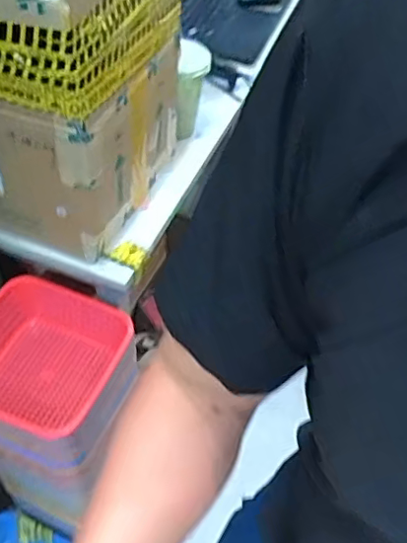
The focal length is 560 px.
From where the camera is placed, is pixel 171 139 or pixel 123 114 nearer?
pixel 123 114

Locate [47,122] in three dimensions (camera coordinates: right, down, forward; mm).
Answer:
(-176, -166, 650)

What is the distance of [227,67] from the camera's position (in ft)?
3.836

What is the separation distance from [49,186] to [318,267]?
1.883 ft

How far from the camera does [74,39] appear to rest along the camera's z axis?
58.3 cm

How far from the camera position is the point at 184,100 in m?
0.950

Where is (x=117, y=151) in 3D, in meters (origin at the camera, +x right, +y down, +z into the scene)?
(-0.113, -0.156, 0.755)

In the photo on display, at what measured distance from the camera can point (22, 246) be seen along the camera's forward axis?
0.831 meters

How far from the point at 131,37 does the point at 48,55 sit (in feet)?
0.436

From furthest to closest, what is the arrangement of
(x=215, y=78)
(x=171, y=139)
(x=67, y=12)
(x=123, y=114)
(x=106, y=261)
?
(x=215, y=78)
(x=171, y=139)
(x=106, y=261)
(x=123, y=114)
(x=67, y=12)

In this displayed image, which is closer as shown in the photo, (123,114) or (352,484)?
(352,484)

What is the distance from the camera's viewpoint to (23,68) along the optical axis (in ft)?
2.008

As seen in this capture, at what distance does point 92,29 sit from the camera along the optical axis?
0.606 metres

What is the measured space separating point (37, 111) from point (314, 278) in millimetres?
506

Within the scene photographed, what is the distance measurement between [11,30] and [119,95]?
0.519 feet

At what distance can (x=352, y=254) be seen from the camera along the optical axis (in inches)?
7.99

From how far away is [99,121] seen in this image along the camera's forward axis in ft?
2.223

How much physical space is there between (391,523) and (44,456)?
0.670 metres

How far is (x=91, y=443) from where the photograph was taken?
0.837m

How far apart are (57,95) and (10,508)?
0.876 m

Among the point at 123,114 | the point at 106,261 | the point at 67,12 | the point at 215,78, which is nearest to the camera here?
the point at 67,12

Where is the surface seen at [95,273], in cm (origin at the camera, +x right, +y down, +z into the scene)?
(-15.7, 0.5, 82.0)

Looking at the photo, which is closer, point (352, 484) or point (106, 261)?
point (352, 484)
